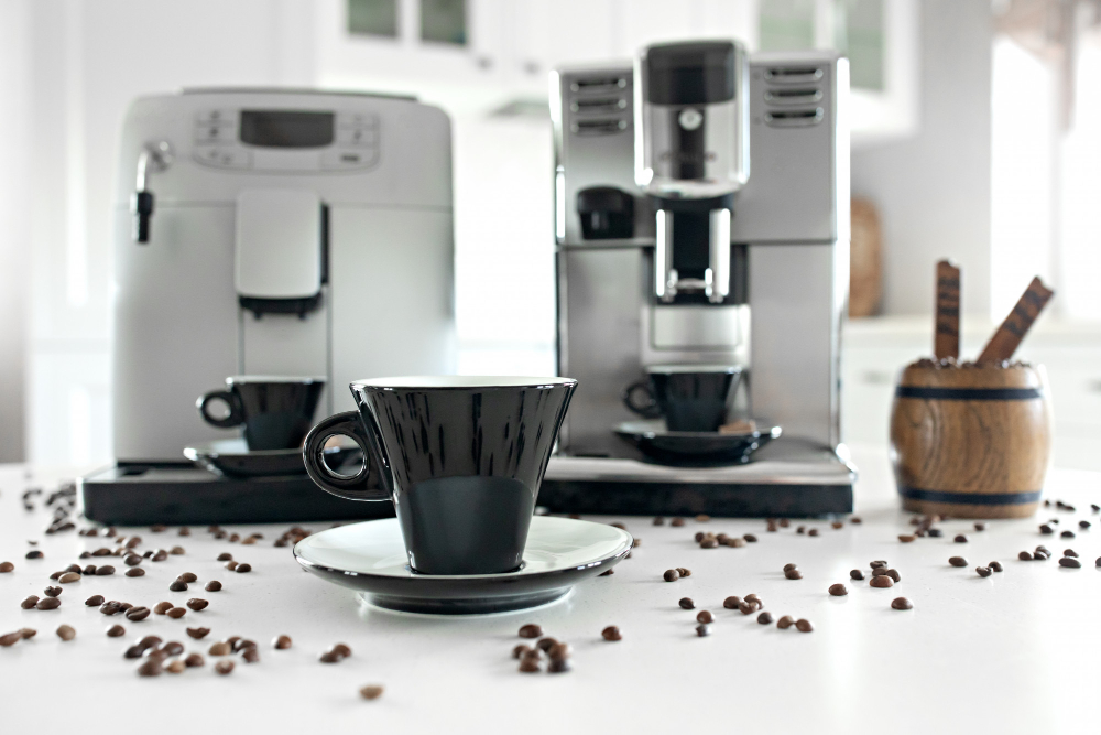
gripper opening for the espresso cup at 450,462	8.6 cm
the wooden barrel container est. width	9.0 cm
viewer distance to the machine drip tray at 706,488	84.0 cm
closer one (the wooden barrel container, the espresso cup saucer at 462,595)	The espresso cup saucer
